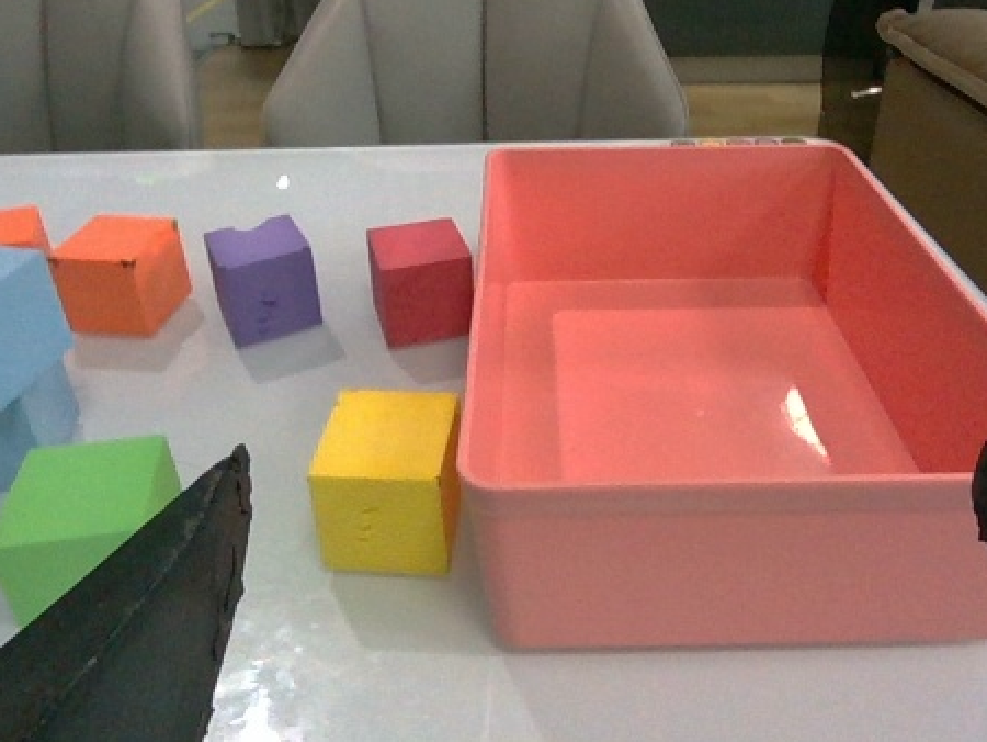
For the pink bin at pixel 768,394, what's the left/right correction for the gripper? Answer in a sentence.
Answer:
The lateral shift required before the jaws line up with the pink bin at pixel 768,394 is 14.8 cm right.
Along the line the hand is pointing, how far ahead of the fingertips does the pink bin at pixel 768,394 lie? Answer in a sentence.
Answer:
Along the gripper's pointing direction, the pink bin at pixel 768,394 lies ahead of the fingertips by 34.0 cm.
